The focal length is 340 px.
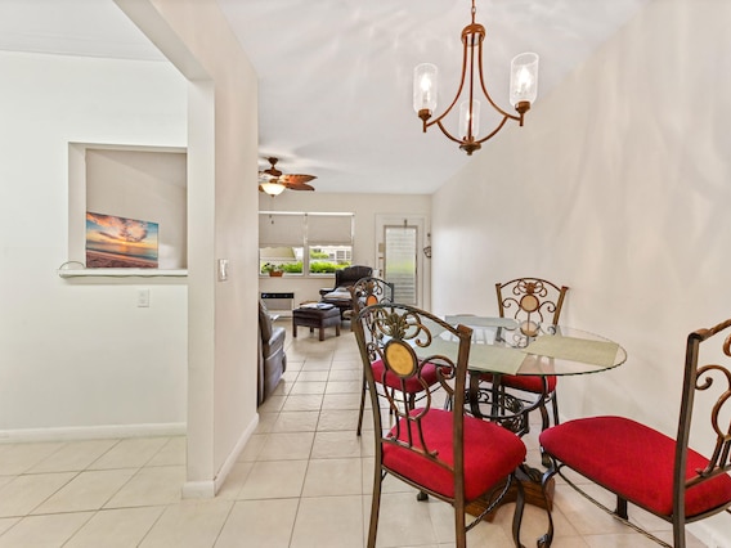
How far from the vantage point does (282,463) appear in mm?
2041

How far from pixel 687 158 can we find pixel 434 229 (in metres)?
4.90

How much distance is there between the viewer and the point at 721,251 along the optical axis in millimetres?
1335

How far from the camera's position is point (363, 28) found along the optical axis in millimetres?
1871

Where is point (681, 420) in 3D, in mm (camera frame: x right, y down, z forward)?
(931, 430, 971)

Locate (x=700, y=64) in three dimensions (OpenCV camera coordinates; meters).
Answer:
(1.44, -0.90, 1.41)

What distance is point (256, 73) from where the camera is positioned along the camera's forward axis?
2344 millimetres

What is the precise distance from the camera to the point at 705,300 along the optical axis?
139 centimetres

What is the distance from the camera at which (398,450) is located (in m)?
1.32

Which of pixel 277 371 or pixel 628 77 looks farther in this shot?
pixel 277 371

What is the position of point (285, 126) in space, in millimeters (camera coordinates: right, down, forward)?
(-751, -1392, 3282)

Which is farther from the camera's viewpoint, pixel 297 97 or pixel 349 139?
pixel 349 139

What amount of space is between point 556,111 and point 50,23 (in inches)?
121

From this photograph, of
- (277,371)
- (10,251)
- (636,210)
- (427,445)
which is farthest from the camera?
(277,371)

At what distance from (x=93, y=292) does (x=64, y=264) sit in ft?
0.75

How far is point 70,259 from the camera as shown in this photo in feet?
7.32

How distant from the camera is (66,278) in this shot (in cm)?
224

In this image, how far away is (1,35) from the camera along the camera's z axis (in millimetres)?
2006

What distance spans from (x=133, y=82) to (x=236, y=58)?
80cm

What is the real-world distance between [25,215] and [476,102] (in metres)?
2.72

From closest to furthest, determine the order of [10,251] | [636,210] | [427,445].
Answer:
[427,445]
[636,210]
[10,251]

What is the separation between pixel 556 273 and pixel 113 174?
3125 millimetres

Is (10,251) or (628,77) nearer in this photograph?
(628,77)
